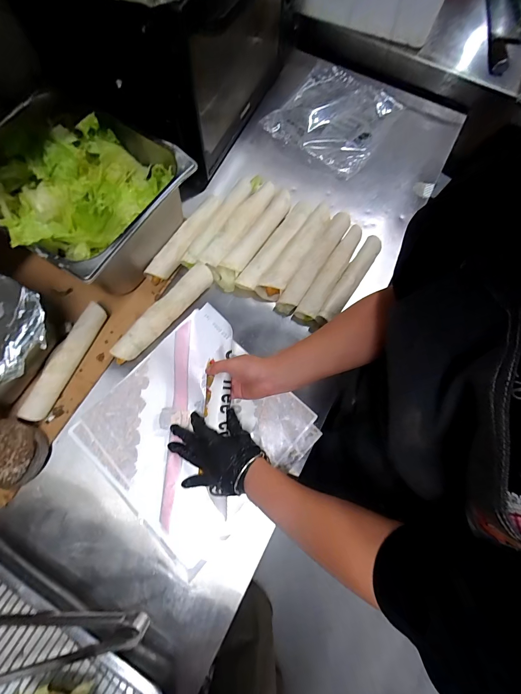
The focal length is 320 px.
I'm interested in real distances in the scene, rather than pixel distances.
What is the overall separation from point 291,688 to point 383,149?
5.464ft

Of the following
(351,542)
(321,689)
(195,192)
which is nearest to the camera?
(351,542)

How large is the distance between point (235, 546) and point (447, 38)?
1.199 meters

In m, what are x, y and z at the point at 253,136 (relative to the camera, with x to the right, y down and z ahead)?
(-0.016, -0.463, 0.697)

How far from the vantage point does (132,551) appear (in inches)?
18.78

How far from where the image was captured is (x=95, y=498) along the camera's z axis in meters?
0.492

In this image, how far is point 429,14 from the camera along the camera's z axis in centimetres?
69.6

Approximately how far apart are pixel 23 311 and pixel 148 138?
334 mm

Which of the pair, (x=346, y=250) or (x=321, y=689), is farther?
(x=321, y=689)

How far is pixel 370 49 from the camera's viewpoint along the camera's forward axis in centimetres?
76.3

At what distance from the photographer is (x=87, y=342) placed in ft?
1.778

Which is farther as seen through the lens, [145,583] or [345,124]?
[345,124]

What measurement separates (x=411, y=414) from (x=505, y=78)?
0.947 meters

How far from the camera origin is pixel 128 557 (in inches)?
18.66

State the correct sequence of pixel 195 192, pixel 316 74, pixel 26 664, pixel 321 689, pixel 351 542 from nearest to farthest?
pixel 351 542
pixel 26 664
pixel 195 192
pixel 316 74
pixel 321 689

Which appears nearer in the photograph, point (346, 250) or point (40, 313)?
point (40, 313)

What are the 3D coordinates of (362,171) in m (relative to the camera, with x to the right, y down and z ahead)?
(0.222, -0.383, 0.689)

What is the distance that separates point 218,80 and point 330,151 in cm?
27.0

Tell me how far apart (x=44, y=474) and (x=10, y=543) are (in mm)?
107

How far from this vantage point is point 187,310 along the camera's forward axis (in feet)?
1.891

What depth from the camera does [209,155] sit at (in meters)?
0.632

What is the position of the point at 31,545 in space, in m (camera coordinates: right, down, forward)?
(-0.347, 0.300, 0.480)

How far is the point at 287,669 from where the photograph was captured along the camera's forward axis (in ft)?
3.651
